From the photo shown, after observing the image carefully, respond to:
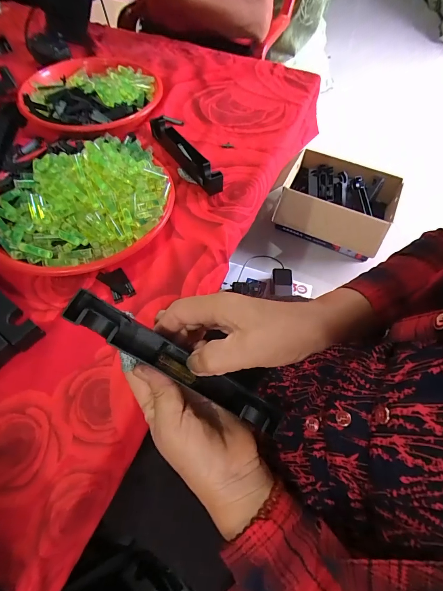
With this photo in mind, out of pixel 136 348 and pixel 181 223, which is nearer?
pixel 136 348

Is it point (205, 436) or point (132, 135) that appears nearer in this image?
point (205, 436)

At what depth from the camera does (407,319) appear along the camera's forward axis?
252mm

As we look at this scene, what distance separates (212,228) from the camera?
1.419ft

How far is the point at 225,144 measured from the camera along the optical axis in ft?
1.763

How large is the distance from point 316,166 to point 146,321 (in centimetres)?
101.7

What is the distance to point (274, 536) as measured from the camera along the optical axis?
21.7cm

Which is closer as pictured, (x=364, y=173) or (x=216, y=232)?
(x=216, y=232)

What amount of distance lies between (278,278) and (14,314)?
631mm

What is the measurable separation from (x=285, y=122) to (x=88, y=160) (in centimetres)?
38.3

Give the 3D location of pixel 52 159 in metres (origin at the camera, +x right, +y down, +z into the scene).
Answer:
(-0.229, -0.184, 0.417)

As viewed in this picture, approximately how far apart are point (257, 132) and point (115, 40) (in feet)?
1.547

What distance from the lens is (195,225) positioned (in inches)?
17.34

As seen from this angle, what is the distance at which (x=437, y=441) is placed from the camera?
18.6 cm

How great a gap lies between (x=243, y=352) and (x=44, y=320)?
0.867 ft

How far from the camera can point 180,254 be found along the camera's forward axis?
0.415 meters

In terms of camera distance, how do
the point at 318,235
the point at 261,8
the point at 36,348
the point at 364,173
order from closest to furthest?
the point at 36,348 → the point at 261,8 → the point at 318,235 → the point at 364,173

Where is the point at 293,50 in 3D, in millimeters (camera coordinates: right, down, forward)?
(307, -1046, 1315)

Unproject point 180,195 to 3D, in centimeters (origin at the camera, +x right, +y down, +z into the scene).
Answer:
(-6.2, -15.2, 47.1)

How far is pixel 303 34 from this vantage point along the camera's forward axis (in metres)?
1.289

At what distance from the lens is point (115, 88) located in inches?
21.52

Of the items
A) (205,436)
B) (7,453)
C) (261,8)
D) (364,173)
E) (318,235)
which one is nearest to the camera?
(205,436)

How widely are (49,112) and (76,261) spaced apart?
0.345 m
